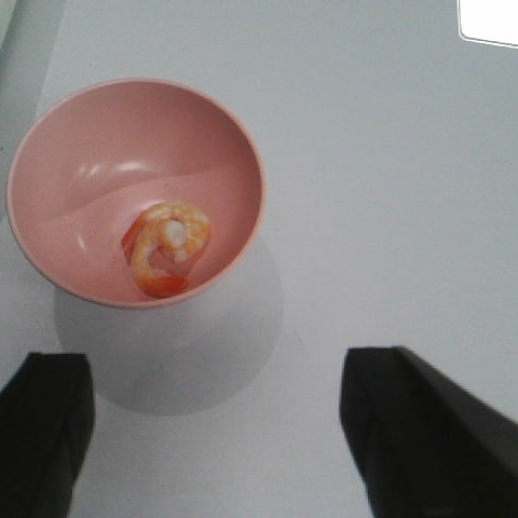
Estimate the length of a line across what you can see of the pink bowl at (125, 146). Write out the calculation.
Physical size ~ 13.4 cm
Edges: (8, 194), (263, 194)
Apparent size = 263 - 8 = 255 px
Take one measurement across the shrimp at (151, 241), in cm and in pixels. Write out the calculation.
Physical size ~ 4.2 cm
Edges: (127, 231), (190, 258)
Apparent size = sqrt((190 - 127)**2 + (258 - 231)**2) = 69 px
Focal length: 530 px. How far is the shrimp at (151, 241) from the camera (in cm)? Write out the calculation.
Distance from the camera = focal length * physical size / apparent size = 530 * 4.2 / 69 = 32.3 cm
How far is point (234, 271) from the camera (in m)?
0.330
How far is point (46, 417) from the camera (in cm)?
9.0
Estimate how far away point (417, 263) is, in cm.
33.7
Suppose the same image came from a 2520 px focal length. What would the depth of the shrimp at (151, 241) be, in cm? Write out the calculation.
Distance from the camera = focal length * physical size / apparent size = 2520 * 4.2 / 69 = 153.4 cm
